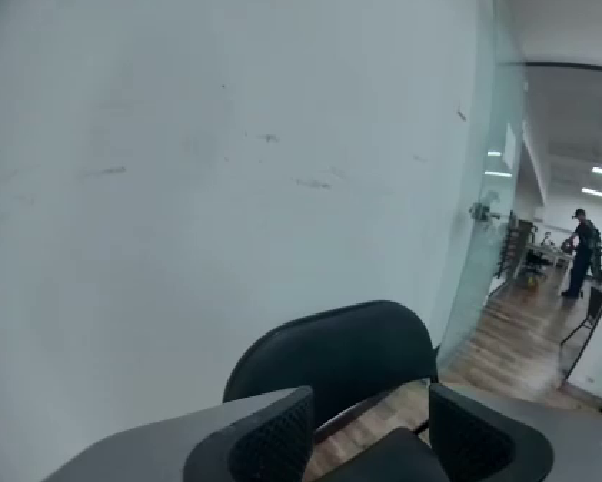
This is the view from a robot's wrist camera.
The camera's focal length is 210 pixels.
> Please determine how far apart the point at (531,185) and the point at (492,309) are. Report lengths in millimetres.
Around 3837 millimetres, point to point.
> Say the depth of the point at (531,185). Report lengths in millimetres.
Depth: 3128 millimetres.
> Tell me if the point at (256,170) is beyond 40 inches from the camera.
No.
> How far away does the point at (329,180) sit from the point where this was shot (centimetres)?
Its depth is about 53.3 centimetres.
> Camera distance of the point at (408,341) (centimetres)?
Its depth is about 37.6 centimetres.
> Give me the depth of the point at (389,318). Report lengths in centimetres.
Around 37.7 centimetres.
